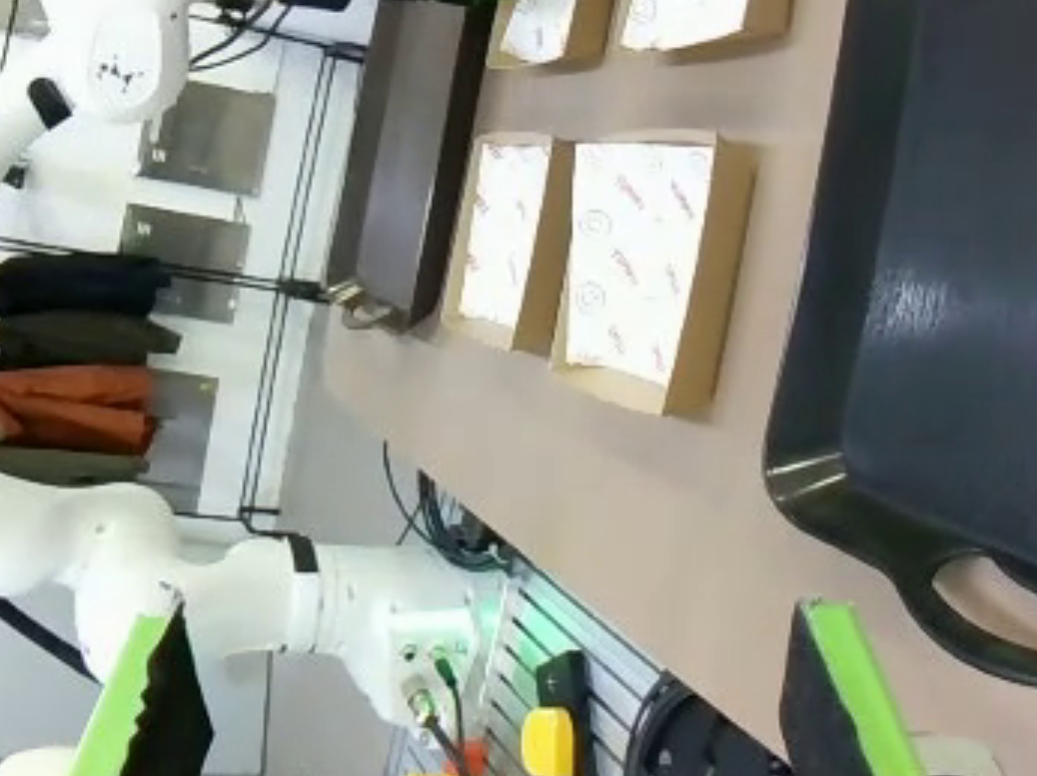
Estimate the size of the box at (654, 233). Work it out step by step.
Real size ~ 15.0 cm
Endpoints: (630, 410), (669, 134)
Size in pixels = sqrt((669 - 630)**2 + (410 - 134)**2) = 279 px
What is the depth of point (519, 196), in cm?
74.5
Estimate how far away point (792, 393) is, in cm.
44.8
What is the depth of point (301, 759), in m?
3.72
